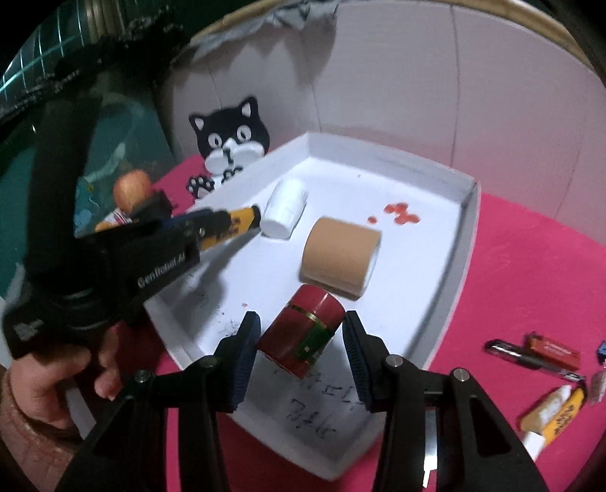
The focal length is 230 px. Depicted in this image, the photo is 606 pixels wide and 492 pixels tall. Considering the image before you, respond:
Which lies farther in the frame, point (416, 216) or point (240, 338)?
point (416, 216)

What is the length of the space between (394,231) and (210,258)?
0.191 meters

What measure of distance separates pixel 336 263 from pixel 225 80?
1.236 ft

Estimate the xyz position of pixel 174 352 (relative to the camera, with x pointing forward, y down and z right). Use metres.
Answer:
(0.133, 0.067, -0.087)

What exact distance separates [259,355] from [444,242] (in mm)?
200

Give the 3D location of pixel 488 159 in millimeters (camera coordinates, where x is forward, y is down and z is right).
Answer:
(206, -123, 240)

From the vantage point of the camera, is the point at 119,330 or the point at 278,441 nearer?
the point at 278,441

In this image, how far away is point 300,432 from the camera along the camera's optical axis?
0.399ft

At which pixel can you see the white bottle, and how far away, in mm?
(285, 208), 217 mm

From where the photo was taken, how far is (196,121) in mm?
299

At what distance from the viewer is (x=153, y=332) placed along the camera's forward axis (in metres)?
0.190

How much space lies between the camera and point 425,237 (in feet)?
0.684

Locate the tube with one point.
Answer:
(242, 220)

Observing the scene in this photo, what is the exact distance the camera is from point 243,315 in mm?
185

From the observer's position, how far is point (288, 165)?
316 millimetres

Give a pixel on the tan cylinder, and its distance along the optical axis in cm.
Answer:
[341, 259], 15.6 cm

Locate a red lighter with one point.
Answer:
[553,352]

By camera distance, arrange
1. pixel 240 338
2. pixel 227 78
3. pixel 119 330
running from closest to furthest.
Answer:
pixel 240 338 → pixel 119 330 → pixel 227 78

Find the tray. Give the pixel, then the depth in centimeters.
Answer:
[468,235], 16.7 centimeters

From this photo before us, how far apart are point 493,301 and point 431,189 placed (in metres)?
0.155

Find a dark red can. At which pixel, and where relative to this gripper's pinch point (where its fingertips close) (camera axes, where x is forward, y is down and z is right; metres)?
(303, 337), offset (-0.031, 0.000, 0.000)

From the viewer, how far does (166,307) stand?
0.651ft

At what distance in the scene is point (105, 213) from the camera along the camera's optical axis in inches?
13.40
